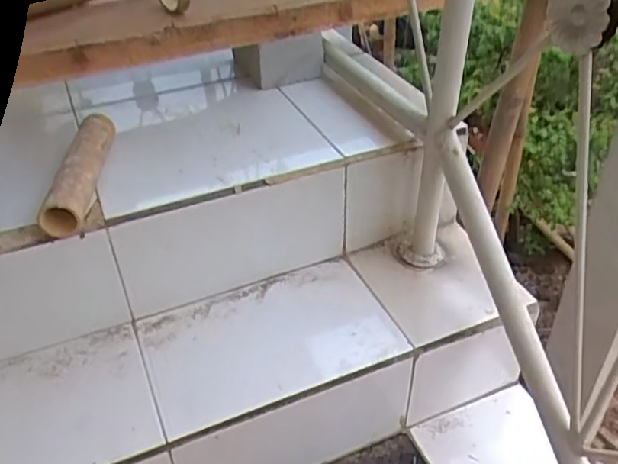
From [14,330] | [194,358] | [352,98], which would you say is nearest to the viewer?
[14,330]

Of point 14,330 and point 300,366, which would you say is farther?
point 300,366

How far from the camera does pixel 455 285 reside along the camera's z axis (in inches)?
41.12

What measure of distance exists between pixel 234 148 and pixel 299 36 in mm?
255

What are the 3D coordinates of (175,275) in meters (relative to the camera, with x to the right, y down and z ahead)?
(-0.228, 0.074, 1.026)

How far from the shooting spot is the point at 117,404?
37.95 inches

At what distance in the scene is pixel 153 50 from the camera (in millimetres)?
1125

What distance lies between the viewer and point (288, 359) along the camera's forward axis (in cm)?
106.9

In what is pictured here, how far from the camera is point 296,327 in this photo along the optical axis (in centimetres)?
108.0

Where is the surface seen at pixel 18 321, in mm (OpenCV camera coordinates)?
(-441, 136, 910)

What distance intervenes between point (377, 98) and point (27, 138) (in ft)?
2.467

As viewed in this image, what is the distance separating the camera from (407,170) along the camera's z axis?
1.066 m

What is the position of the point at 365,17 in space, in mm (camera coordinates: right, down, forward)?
(124, -472, 1322)

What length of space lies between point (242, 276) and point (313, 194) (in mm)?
195

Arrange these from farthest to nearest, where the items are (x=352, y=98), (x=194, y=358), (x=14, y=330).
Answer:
(x=352, y=98) → (x=194, y=358) → (x=14, y=330)

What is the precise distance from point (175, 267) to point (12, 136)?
21.84 inches

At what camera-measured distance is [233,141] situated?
1.098m

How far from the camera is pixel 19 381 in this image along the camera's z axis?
92.5 centimetres

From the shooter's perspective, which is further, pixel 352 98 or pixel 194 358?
pixel 352 98

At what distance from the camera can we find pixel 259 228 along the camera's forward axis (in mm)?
1032

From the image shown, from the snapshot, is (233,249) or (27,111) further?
(27,111)

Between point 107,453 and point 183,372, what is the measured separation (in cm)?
16.9

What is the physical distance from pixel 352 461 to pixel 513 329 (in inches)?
13.77
